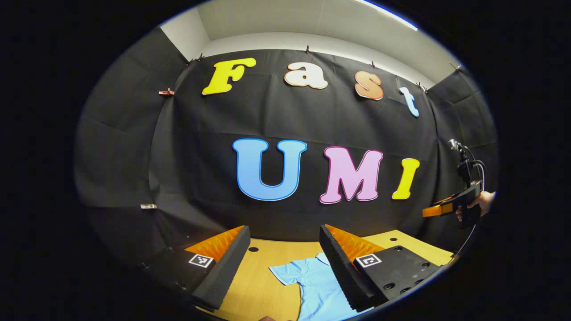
> At what distance from the camera does the point at (239, 187) appear? Tell me briefly.
Roughly 62 centimetres from the viewpoint.
> Depth of the point at (271, 167) from the viewer? Tell me briefly.
That's 62 centimetres.
> Find the real distance, not the image one, between the point at (271, 167) and the point at (224, 108). Tell me briefly.
About 41 centimetres.
> Please report the distance between the lens and the point at (320, 172). Tell me briefly.
About 64 centimetres from the camera.
